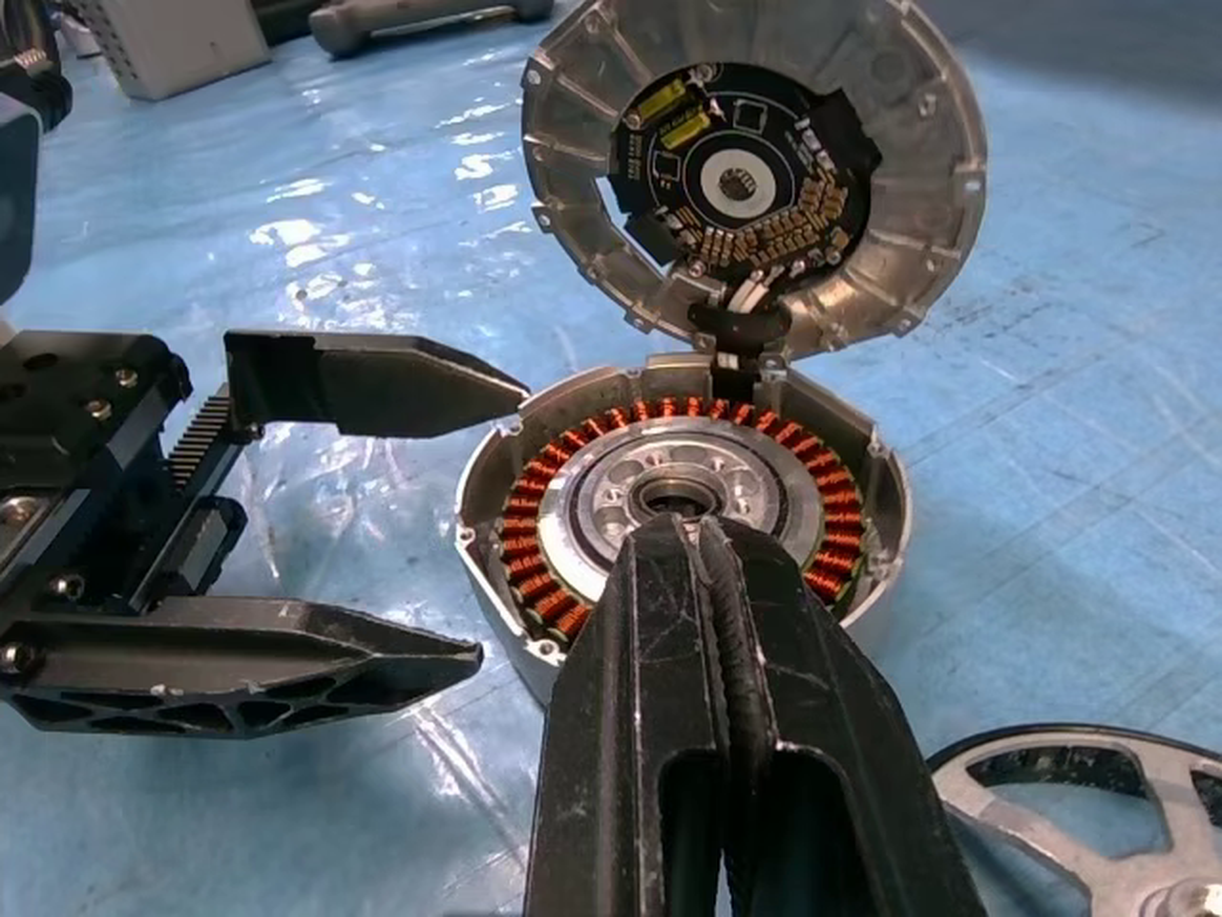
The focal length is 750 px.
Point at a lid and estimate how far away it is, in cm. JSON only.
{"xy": [783, 151], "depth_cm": 14.4}
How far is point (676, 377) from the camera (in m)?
0.184
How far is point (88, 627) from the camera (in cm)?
11.5
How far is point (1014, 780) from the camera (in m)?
0.139
